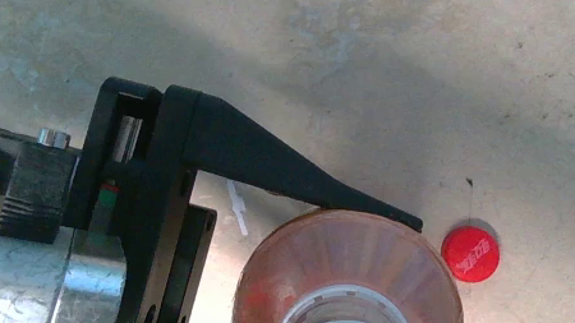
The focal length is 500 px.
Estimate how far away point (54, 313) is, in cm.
7.5
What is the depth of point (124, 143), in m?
0.14
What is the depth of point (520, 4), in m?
0.28
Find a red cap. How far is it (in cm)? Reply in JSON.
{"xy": [469, 247], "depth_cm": 26.4}
